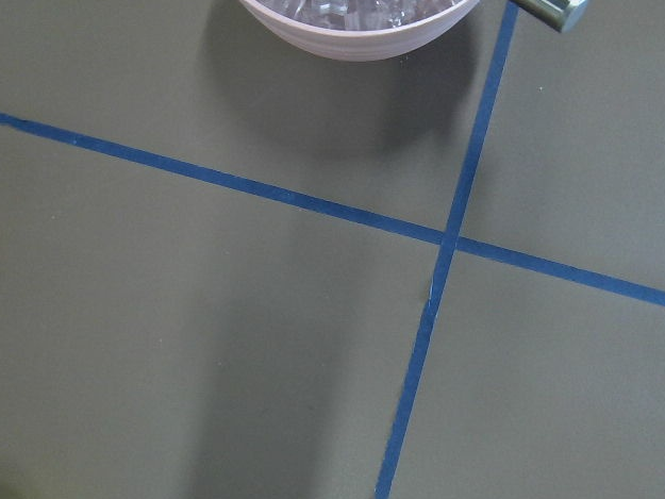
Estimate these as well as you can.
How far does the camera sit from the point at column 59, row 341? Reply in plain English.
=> The point at column 59, row 341 appears at a camera distance of 36.1 cm.
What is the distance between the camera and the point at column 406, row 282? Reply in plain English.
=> The point at column 406, row 282 sits 35.1 cm from the camera.
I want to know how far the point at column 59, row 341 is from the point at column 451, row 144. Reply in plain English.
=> In the real scene, the point at column 59, row 341 and the point at column 451, row 144 are separated by 32.2 cm, point to point.
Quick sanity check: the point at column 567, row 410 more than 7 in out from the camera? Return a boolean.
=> True
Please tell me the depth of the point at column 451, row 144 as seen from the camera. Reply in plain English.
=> The point at column 451, row 144 is at a depth of 35.7 cm.
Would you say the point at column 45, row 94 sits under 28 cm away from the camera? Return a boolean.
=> False
